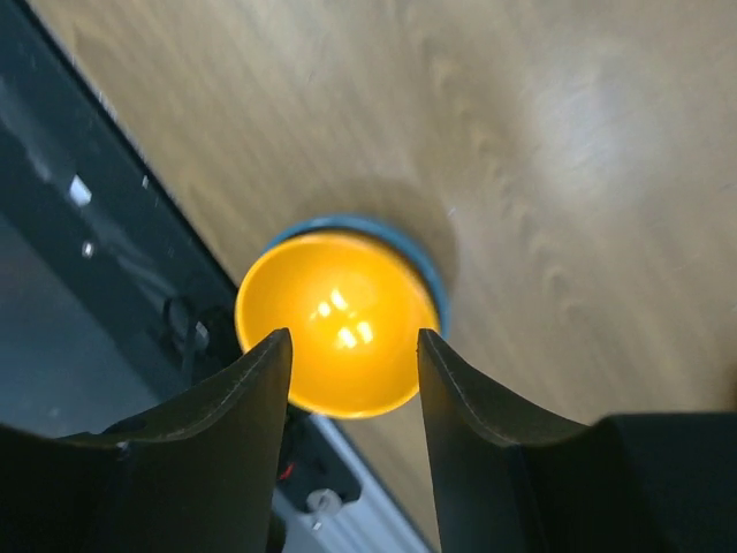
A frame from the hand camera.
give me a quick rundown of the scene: A shiny yellow-orange bowl sits between two dark gripper fingers, with a round blue rim showing behind it. They're over a wood-grain surface. Dark and grey equipment runs along the left side.
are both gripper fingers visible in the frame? Yes, both dark fingers are visible at the bottom of the frame.
Depth to the point at x=405, y=370, please. Round it. Don't use digits. Twenty-six centimetres.
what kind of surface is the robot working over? It's a brown surface with a wood-grain look.
Need depth of the point at x=393, y=474 from the camera. Round it. Don't use digits. Thirty-seven centimetres.
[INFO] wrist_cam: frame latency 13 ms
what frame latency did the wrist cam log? 13 ms
Camera-to-orange bowl near x=337, y=320 range? Round it. Don't use digits. Twenty-nine centimetres.
What depth does the camera see the point at x=561, y=66 at? Round it. Don't use digits. Twenty-two centimetres.
